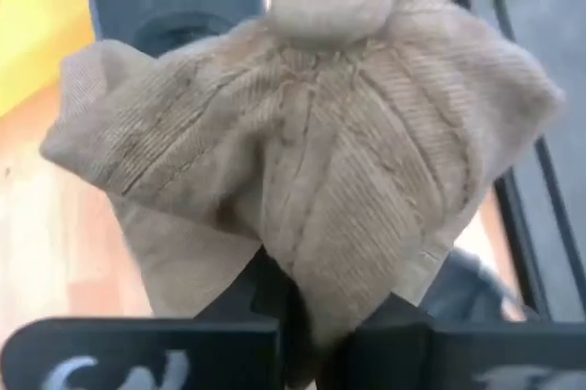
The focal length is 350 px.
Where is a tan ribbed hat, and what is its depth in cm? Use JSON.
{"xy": [317, 142], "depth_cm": 7.6}
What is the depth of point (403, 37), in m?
0.074
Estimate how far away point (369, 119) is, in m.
0.072
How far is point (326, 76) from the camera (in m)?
0.075
